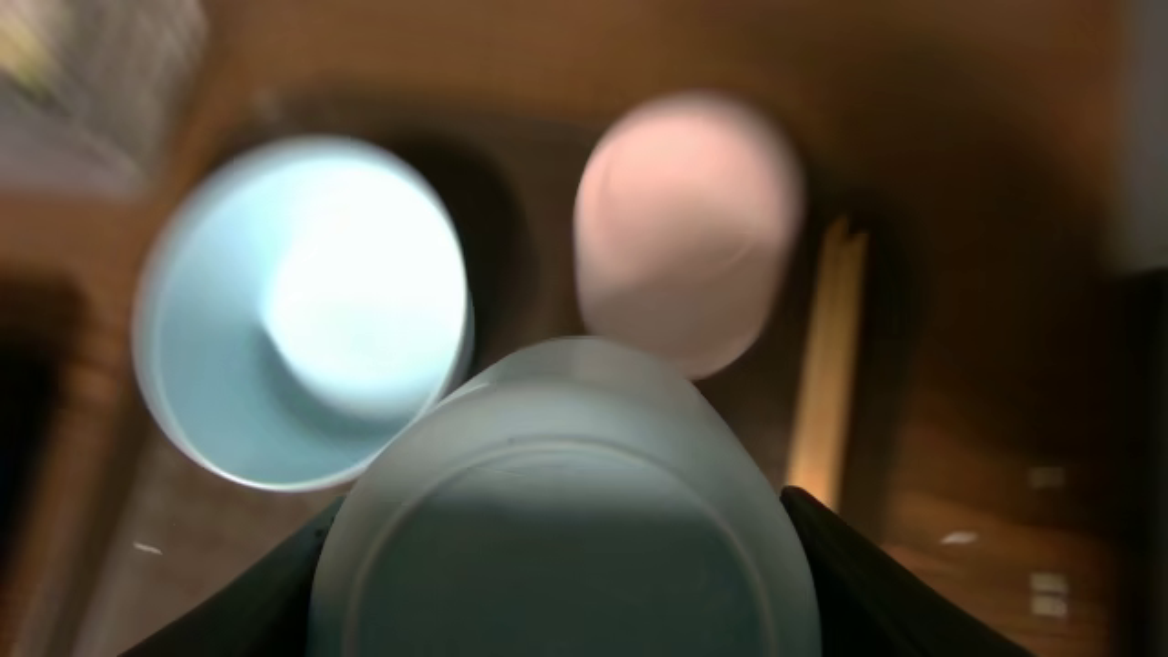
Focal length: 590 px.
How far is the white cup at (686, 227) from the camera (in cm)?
15.3
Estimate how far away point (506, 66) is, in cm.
26.9
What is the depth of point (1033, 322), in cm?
21.5
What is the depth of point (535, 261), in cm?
24.6
